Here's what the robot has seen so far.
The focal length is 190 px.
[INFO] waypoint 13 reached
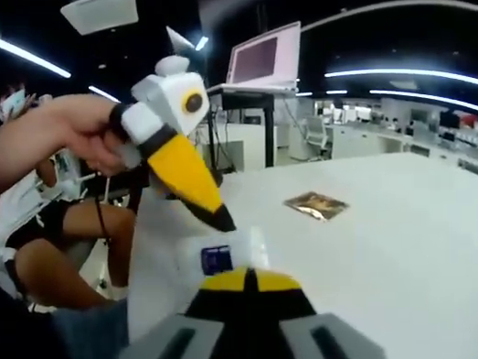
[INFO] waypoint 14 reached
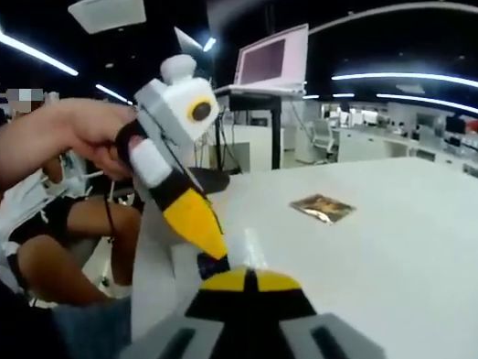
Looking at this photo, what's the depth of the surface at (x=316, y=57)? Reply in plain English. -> Roughly 403 centimeters.
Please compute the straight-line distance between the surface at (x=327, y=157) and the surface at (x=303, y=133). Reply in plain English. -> I'd say 75 centimeters.
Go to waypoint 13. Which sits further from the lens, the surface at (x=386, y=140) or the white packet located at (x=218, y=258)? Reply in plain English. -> It's the surface at (x=386, y=140).
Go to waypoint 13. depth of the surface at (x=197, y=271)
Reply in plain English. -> Roughly 12 centimeters from the viewpoint.
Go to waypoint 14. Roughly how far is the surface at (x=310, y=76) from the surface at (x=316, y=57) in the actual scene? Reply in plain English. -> It's about 81 centimeters.
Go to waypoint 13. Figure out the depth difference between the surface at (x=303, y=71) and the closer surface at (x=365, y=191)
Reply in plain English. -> About 439 centimeters further away.
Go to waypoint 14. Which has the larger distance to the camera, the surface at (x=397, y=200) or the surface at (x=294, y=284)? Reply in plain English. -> The surface at (x=397, y=200).
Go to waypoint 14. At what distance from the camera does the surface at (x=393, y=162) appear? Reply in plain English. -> About 50 centimeters.
